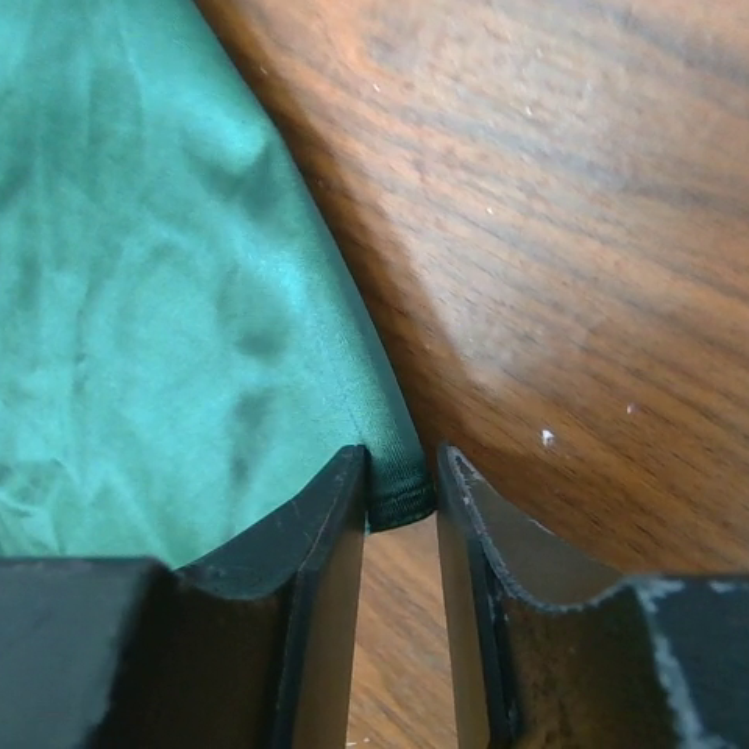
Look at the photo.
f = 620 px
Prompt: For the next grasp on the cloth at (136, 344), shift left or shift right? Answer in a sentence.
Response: With the gripper as reference, the cloth at (136, 344) sits to the left.

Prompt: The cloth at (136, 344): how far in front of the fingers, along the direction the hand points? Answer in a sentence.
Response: Depth-wise, along the approach, the cloth at (136, 344) lies in front of the fingers by 5.9 cm.

